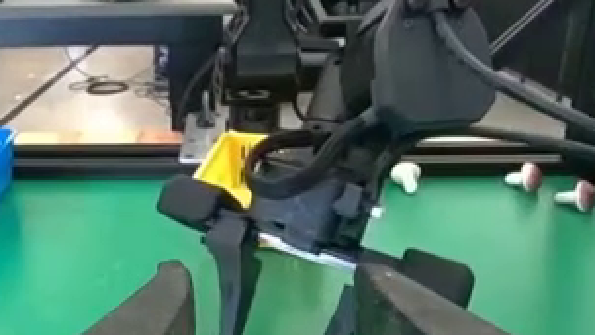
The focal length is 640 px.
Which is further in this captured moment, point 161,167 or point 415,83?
point 161,167

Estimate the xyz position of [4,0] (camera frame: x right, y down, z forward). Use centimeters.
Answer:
(-49.4, -28.2, 102.2)

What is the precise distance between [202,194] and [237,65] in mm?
277

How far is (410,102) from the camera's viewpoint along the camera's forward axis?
0.979ft

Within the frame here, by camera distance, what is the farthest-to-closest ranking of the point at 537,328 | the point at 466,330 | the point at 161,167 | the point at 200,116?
the point at 200,116
the point at 161,167
the point at 537,328
the point at 466,330

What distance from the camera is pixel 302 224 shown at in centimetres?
33.6

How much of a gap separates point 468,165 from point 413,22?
0.446m

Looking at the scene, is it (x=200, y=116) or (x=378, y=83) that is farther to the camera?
(x=200, y=116)

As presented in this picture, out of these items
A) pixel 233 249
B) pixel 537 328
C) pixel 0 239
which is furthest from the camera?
pixel 0 239

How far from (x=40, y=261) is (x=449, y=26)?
373 millimetres

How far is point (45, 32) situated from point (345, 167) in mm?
800

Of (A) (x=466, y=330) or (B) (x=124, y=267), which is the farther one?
(B) (x=124, y=267)

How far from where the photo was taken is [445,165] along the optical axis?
72.5cm

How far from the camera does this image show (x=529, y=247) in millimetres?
571

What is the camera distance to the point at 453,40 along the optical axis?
0.299 meters

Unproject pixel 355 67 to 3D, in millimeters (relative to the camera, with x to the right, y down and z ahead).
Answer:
(28, -51, 331)

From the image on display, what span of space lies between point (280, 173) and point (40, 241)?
28.9 cm

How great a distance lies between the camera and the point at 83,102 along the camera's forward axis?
366.8 centimetres

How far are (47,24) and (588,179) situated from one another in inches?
30.95

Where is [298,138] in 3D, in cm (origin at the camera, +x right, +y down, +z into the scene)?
(-0.1, -1.7, 37.5)

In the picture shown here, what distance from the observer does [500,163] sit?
2.396ft

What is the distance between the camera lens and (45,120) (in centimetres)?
332.8

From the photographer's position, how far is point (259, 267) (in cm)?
39.7
